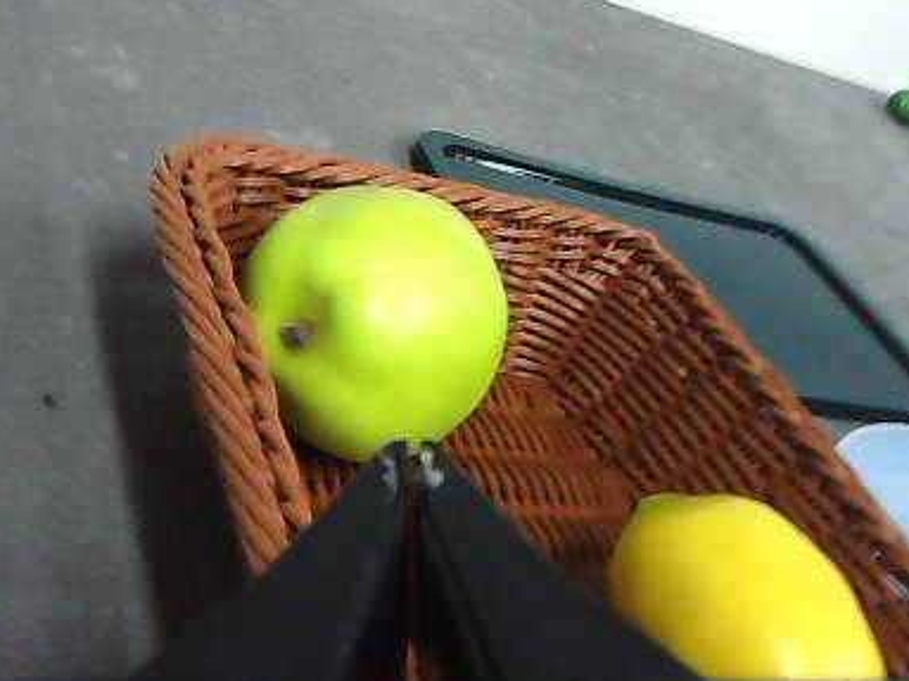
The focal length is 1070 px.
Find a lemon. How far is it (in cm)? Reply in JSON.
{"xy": [717, 577], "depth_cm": 25.1}
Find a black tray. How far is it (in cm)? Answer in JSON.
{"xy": [850, 366], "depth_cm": 53.0}
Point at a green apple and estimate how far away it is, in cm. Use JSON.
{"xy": [376, 293], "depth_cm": 25.6}
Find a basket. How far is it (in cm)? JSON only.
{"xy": [634, 390], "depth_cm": 36.6}
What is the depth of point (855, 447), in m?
0.42
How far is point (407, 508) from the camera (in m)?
0.11
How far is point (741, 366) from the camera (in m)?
0.34
